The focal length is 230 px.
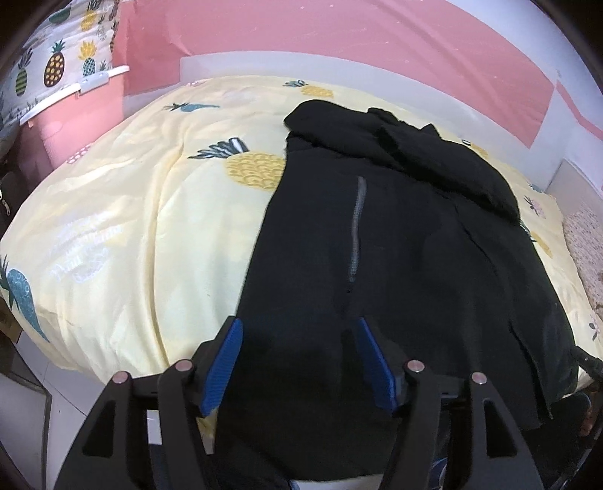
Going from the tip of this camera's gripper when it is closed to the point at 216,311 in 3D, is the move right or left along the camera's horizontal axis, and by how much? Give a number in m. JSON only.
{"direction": "left", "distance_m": 0.056}

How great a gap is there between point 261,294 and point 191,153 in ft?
0.92

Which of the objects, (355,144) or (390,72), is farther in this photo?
(390,72)

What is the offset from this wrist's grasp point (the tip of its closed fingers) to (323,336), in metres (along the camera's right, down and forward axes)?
(0.016, 0.012, 0.003)

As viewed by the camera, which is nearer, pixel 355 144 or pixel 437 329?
pixel 437 329

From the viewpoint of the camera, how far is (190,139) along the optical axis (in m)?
0.34

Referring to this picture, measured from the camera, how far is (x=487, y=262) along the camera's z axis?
0.642 ft

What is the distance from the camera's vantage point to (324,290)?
15.6 cm

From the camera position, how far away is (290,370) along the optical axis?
0.12 meters

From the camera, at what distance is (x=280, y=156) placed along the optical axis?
327mm

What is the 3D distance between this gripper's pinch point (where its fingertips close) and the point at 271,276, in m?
0.04

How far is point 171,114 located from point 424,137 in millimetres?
553

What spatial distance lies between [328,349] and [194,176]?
241mm

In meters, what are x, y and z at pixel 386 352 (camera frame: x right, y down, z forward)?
(0.034, 0.036, 0.080)

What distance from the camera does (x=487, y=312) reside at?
14.8 cm

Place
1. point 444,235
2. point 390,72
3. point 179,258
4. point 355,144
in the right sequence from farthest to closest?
point 390,72 > point 355,144 > point 444,235 > point 179,258

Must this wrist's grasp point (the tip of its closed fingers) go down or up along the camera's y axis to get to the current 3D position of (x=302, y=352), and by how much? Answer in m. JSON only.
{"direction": "down", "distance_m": 0.019}

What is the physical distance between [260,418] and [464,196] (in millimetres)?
414

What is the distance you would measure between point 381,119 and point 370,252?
47.8 centimetres

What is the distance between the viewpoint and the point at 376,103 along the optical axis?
0.68 meters

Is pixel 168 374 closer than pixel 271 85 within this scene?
Yes

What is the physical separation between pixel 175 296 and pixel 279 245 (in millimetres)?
88

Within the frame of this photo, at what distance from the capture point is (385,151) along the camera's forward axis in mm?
320

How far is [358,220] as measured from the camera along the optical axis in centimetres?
20.9

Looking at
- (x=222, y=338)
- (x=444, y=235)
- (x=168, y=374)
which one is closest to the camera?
(x=168, y=374)

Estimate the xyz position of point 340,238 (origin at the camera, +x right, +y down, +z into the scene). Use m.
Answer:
(0.035, -0.016, 0.190)

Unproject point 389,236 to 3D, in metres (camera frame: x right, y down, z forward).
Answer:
(0.084, -0.020, 0.202)
